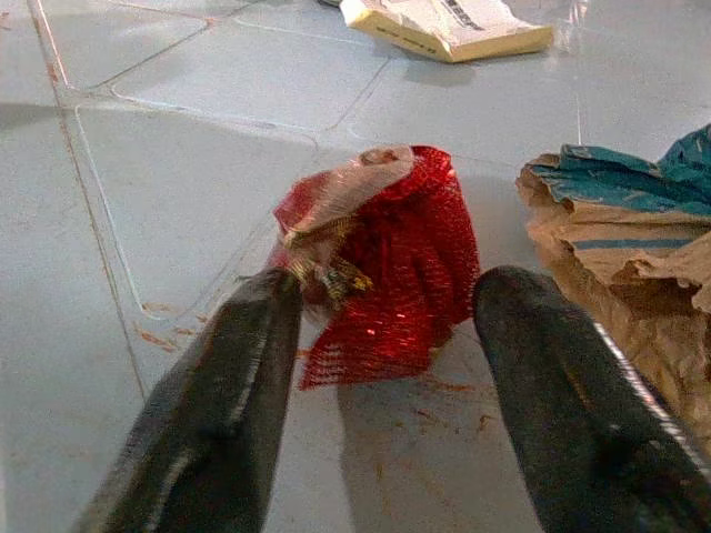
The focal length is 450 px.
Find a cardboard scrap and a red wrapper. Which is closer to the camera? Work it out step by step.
Cardboard scrap: at (448, 39), depth ≈ 27.7 cm
Red wrapper: at (379, 244), depth ≈ 11.5 cm
Compare the depths: 11.5 < 27.7
Closer to the camera: red wrapper
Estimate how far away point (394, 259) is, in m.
0.11
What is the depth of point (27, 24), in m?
0.24
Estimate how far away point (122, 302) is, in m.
0.12
